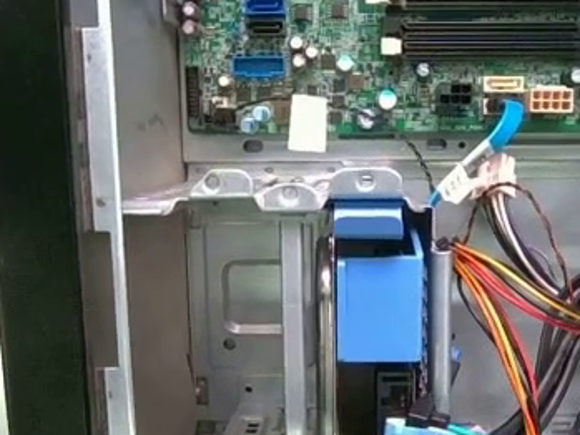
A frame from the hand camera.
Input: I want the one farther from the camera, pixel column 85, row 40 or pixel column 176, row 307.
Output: Pixel column 176, row 307
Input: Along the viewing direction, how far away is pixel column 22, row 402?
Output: Approximately 15.3 centimetres
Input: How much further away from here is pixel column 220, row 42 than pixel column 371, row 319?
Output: Approximately 13.7 centimetres
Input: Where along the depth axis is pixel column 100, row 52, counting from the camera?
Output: Approximately 15.0 centimetres
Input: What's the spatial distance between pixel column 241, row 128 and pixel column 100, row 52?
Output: Approximately 14.4 centimetres
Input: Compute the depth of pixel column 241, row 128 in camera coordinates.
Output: Approximately 29.2 centimetres
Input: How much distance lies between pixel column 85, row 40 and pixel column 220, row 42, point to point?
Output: Approximately 15.4 centimetres
